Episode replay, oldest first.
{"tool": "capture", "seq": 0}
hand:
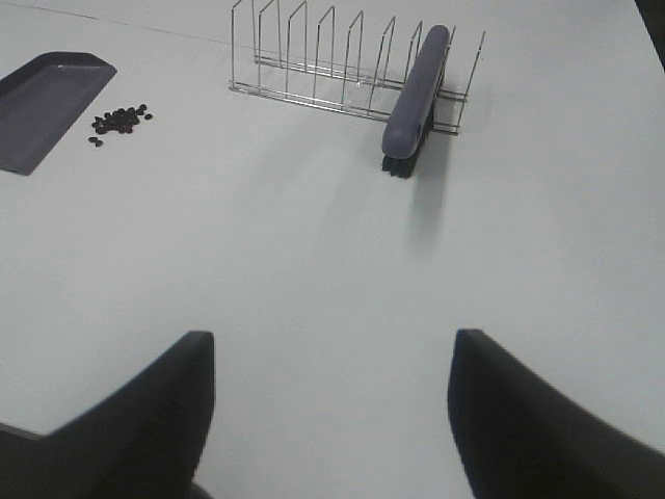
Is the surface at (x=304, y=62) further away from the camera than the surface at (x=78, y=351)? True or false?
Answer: True
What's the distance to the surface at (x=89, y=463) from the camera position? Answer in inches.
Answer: 2.7 inches
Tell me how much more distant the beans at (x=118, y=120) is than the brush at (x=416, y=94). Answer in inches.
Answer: 5.3 inches
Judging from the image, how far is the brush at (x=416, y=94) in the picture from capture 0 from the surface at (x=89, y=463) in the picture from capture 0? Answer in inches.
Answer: 17.4 inches
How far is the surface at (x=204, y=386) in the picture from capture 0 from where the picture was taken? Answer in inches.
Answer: 4.3 inches
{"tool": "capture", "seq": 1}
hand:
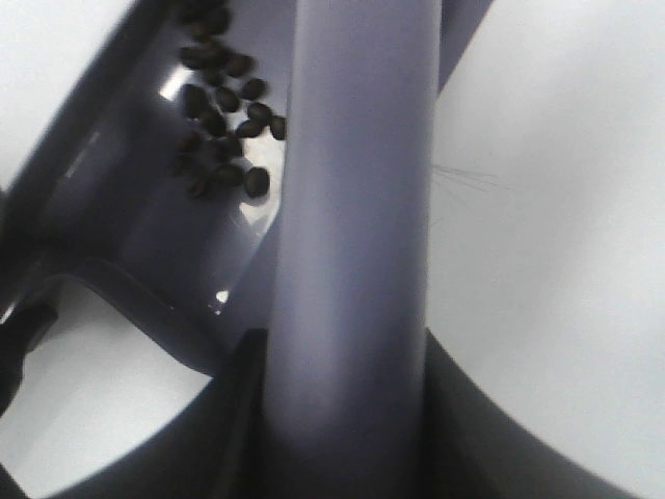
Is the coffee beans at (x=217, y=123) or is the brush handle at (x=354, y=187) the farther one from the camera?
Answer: The coffee beans
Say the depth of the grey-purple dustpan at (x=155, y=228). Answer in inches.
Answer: 7.5 inches
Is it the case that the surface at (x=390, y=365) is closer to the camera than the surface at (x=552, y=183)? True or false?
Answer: True
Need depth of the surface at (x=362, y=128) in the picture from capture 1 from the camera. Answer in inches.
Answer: 3.8 inches
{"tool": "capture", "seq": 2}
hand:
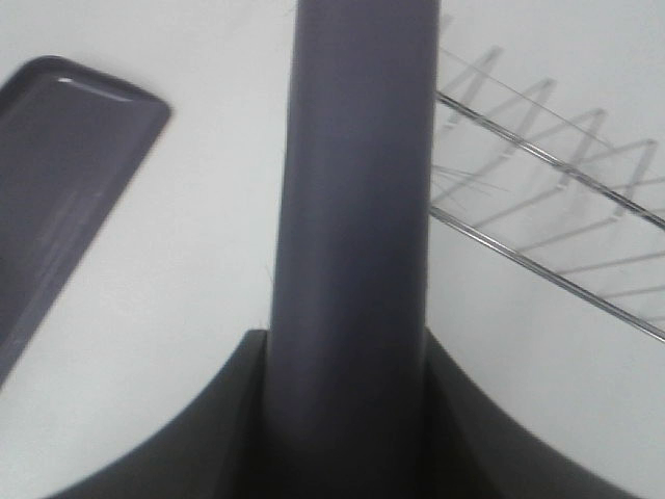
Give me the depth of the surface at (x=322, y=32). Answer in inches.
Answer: 4.0 inches
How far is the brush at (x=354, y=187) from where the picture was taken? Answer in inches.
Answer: 3.8 inches
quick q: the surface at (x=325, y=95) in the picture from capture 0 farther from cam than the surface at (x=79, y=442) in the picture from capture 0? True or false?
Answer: True
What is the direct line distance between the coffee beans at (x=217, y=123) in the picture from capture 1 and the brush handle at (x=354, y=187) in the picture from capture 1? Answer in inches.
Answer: 4.2 inches
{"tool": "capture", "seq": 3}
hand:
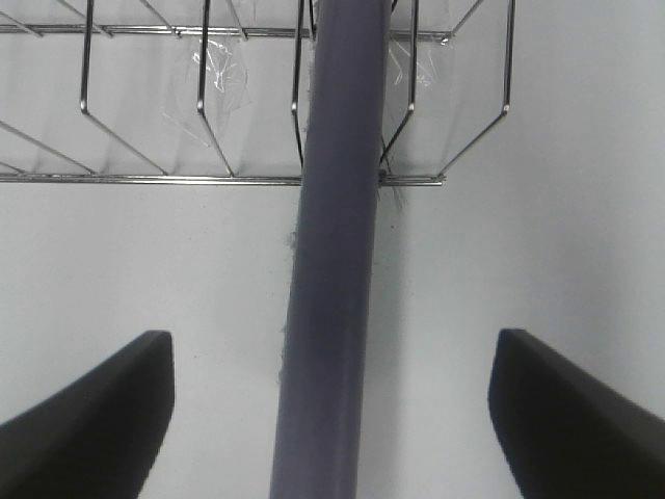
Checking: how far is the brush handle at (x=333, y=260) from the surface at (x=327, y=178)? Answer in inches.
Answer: 1.2 inches
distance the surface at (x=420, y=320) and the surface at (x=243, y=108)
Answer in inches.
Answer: 5.9 inches
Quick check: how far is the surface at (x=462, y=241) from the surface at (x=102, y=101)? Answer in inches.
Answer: 8.3 inches
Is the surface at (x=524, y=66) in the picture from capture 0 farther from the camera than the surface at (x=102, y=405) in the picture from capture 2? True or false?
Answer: True
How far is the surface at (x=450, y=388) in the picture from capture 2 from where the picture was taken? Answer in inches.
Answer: 3.5 inches
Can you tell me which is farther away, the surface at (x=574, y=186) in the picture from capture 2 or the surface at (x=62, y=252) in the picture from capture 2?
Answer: The surface at (x=574, y=186) in the picture from capture 2
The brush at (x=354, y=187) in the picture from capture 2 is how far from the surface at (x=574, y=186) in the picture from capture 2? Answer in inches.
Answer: 14.0 inches
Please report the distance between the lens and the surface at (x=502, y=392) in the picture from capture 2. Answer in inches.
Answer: 14.3 inches
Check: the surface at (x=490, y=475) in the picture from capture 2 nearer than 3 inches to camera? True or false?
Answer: True
